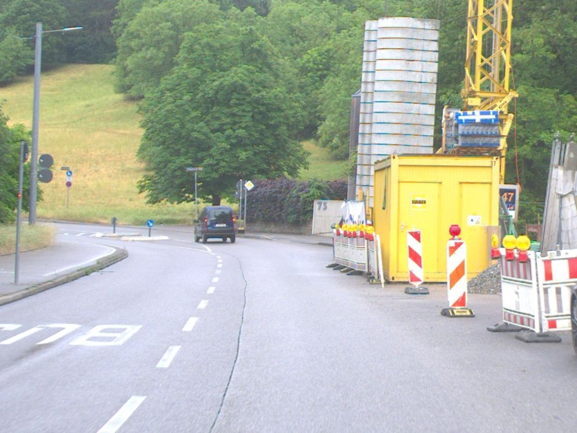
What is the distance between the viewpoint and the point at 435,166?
4091 centimetres

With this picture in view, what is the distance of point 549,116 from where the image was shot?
54.0 meters

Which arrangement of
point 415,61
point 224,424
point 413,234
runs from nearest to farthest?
point 224,424 → point 413,234 → point 415,61

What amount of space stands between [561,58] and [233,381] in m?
45.3

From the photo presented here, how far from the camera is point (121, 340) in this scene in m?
21.8

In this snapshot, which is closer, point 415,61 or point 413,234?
point 413,234

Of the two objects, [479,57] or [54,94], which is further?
[54,94]

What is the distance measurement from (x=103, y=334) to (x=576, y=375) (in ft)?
23.6

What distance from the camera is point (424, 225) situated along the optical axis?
40.9 meters

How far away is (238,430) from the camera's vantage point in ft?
42.8

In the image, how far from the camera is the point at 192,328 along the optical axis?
24142 millimetres

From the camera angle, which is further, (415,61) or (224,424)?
(415,61)

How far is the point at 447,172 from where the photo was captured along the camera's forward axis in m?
40.9

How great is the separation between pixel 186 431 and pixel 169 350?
725cm

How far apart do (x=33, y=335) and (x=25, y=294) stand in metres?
9.67

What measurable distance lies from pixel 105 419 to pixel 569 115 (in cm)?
4197

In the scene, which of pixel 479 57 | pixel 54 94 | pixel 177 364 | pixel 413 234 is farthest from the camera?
pixel 54 94

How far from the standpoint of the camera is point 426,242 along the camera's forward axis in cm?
3610

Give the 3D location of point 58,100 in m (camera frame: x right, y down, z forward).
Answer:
(-9.50, -4.77, 76.20)

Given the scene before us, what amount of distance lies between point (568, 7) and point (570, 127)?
13268mm

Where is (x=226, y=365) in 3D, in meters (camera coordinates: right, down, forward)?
(-0.63, 1.51, 18.71)

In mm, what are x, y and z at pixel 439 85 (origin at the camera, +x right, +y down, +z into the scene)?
(3997, -3460, 48491)

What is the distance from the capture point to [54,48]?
75.8 metres
